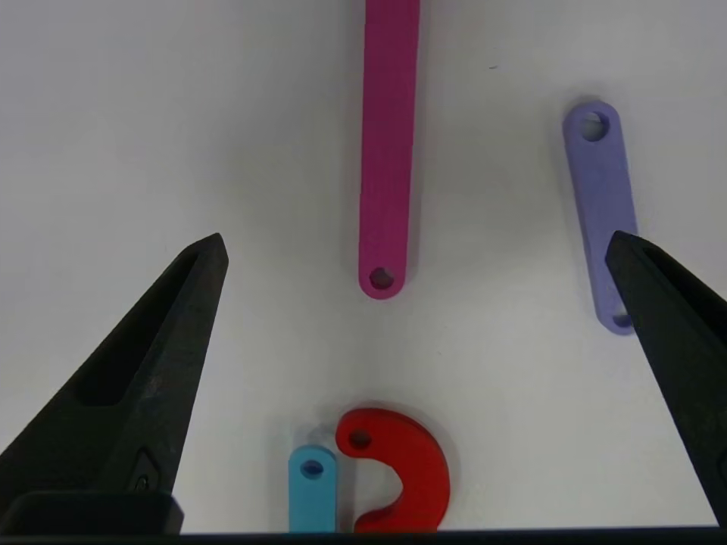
the purple strip located at 600,204 depth estimate:
17.1 cm.
spatial distance the spot at 281,238 to the purple strip located at 600,204:
11.9 cm.
the spot at 281,238 depth (from camera):
18.9 cm.
the spot at 169,87 depth value:
18.0 cm.
depth reading for the spot at 293,213:
18.7 cm.
the spot at 555,87/the spot at 424,340 farther from lens:
The spot at 424,340.
